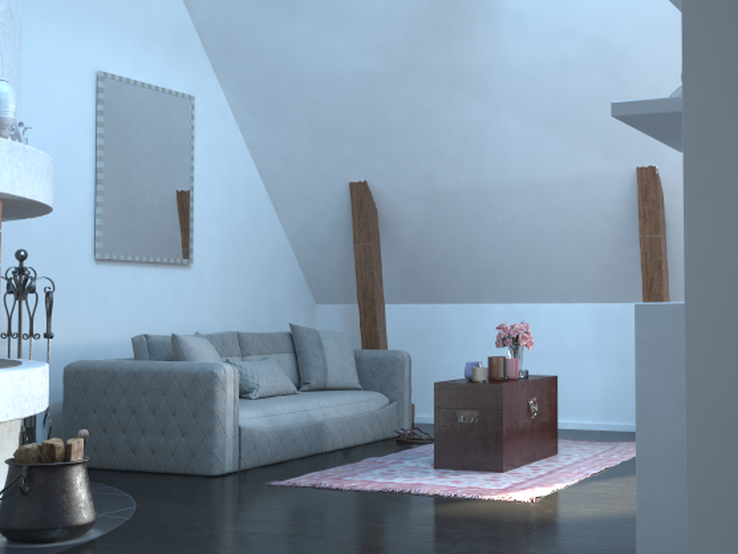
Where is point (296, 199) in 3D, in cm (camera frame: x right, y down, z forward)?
(-56, -60, 923)

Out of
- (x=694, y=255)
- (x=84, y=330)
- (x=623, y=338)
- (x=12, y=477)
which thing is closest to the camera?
(x=694, y=255)

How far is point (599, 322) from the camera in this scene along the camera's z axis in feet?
28.7

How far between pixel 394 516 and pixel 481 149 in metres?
3.69

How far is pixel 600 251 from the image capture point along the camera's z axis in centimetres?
843

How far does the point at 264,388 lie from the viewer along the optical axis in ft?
24.8

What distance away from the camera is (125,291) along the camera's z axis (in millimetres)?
7827

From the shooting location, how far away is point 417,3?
25.2ft

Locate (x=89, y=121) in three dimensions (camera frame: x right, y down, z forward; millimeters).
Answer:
(-1741, -975, 7546)

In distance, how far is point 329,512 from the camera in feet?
17.4

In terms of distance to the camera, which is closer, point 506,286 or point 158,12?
point 158,12

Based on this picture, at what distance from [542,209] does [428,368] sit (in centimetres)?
178

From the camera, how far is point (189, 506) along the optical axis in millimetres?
5521

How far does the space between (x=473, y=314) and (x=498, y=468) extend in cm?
285

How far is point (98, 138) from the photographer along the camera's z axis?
757 cm

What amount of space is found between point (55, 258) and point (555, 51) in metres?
3.37

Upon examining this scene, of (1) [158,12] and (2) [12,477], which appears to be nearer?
(2) [12,477]

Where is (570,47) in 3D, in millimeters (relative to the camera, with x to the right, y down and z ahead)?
(1288, -1474, 7446)

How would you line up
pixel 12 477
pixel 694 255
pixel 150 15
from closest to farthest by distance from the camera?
pixel 694 255 → pixel 12 477 → pixel 150 15

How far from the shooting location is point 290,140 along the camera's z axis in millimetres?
8852

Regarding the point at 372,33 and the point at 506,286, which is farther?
the point at 506,286

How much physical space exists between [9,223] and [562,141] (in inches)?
140

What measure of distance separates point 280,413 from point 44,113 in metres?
2.28
